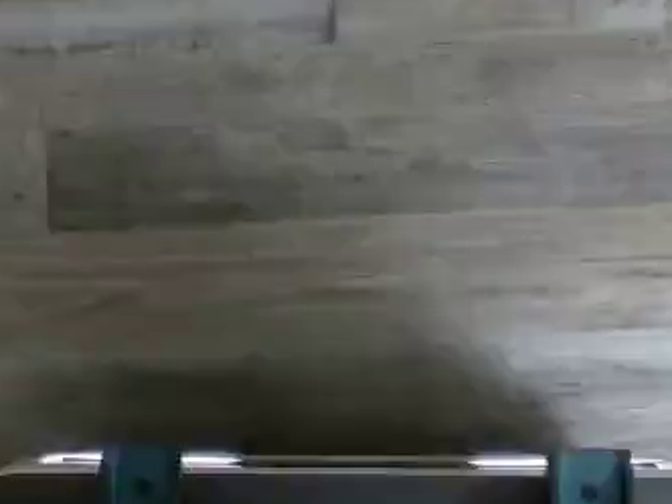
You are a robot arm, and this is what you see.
true distance the point at (x=330, y=324) to the grey plank floor at (x=258, y=187) ... 5.0 inches
depth of the point at (x=395, y=189) ... 39.0 inches
